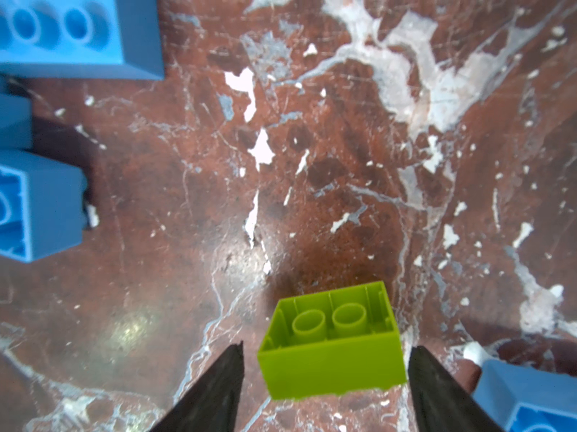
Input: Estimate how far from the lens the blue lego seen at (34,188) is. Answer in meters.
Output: roughly 0.084 meters
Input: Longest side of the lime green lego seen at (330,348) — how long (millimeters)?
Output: roughly 46 millimeters
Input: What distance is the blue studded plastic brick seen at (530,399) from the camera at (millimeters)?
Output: roughly 89 millimeters
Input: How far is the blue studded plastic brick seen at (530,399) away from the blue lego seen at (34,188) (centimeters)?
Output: roughly 19.1 centimeters
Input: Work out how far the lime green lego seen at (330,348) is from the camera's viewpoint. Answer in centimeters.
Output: roughly 7.7 centimeters
